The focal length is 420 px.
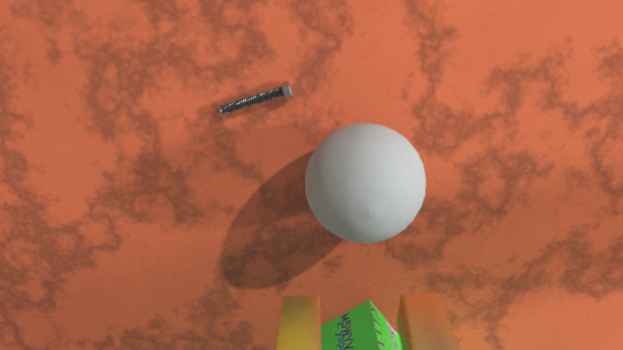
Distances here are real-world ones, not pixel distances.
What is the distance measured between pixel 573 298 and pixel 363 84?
15.9 cm

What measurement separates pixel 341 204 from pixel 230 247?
8.1 centimetres

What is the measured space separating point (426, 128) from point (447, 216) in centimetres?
4.5

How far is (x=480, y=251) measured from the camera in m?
0.20

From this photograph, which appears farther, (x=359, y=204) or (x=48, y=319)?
(x=48, y=319)

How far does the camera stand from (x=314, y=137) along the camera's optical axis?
177mm

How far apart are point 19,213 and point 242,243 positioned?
10.3cm

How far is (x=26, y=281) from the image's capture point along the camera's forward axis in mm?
207

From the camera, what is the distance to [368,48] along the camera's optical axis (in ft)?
0.53

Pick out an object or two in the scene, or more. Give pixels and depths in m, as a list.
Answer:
- ball (365, 183): 0.138 m
- bolt (258, 98): 0.166 m

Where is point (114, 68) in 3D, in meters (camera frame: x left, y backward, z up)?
(0.078, -0.165, 0.042)

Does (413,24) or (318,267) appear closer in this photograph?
(413,24)

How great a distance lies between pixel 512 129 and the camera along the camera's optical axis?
17.6 cm

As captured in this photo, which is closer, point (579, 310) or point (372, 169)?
point (372, 169)

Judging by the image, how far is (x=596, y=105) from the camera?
0.565 ft

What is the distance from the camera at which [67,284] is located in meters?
0.21

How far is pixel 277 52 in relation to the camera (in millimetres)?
163

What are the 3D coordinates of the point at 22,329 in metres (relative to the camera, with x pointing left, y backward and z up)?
(0.153, -0.220, -0.082)
